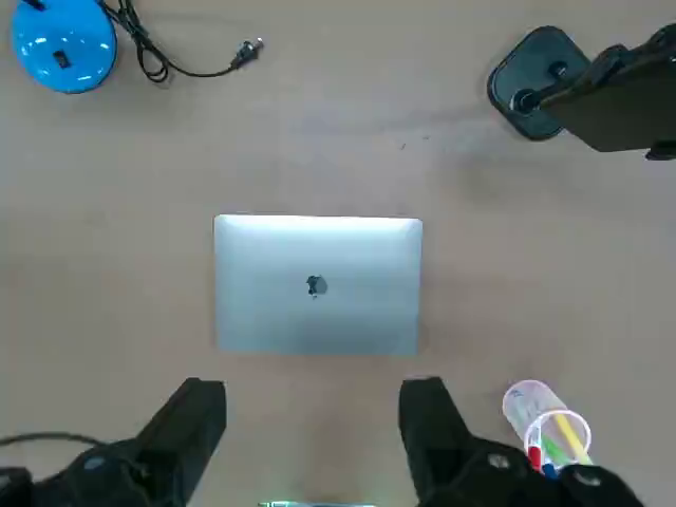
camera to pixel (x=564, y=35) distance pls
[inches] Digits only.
21.2
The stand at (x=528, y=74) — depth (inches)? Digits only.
21.7
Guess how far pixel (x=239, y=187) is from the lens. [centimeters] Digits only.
59.9
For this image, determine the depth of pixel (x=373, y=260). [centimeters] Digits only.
60.3
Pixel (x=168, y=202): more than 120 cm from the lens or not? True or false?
False
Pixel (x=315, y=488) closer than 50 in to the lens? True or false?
True
